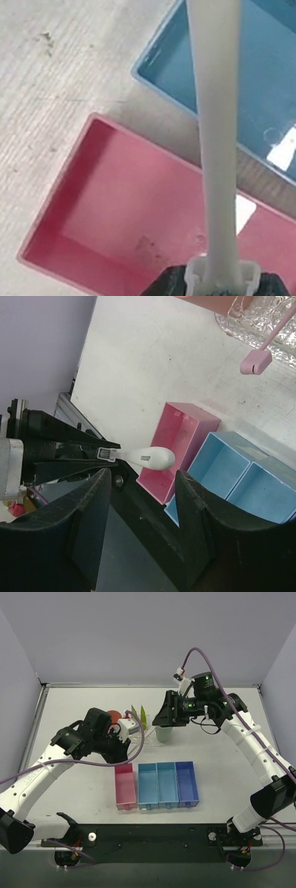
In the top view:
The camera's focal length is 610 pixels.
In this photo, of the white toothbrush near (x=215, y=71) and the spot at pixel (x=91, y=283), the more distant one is the spot at pixel (x=91, y=283).
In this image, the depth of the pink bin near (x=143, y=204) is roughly 341 mm.
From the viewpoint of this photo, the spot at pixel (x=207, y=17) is 97 mm away.
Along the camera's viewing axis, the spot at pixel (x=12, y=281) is 346 mm out.
